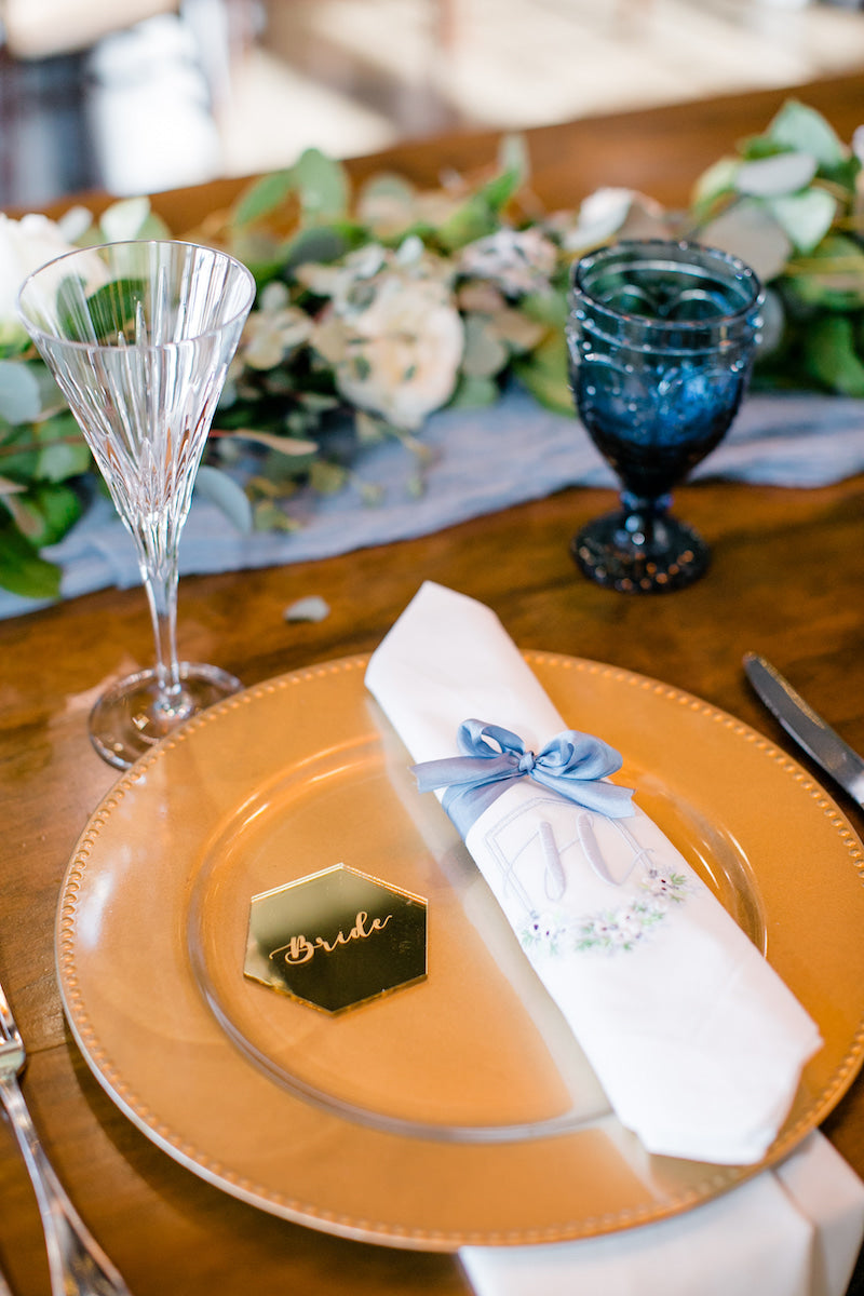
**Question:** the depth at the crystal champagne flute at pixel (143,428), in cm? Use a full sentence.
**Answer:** The distance from the camera to the crystal champagne flute at pixel (143,428) is 71 cm.

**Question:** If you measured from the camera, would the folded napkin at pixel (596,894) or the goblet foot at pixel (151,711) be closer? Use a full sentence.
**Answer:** Between the goblet foot at pixel (151,711) and the folded napkin at pixel (596,894), the nearer to the camera turns out to be the folded napkin.

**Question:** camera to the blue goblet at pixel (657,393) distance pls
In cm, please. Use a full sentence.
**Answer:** Looking through the camera, the blue goblet at pixel (657,393) is about 81 cm away.

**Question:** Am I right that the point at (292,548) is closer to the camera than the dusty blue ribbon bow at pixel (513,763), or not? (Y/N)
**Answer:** N

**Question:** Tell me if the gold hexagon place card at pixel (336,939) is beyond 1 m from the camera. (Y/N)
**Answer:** N

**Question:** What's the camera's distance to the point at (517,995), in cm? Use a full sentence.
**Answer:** The point at (517,995) sits 64 cm from the camera.

